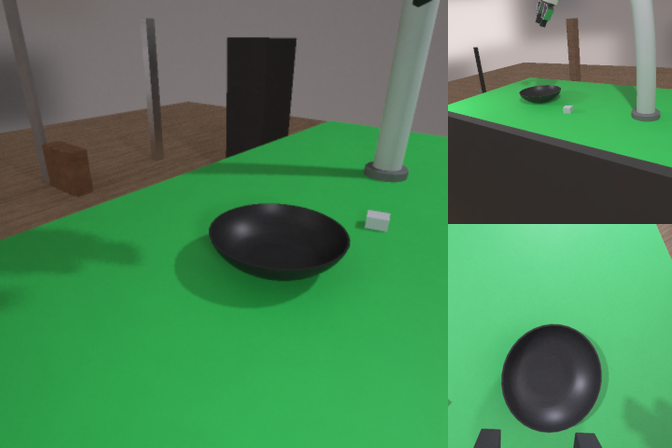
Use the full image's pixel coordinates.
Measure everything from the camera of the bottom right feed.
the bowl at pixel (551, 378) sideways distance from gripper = 42 mm right
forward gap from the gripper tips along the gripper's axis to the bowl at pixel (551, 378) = 311 mm
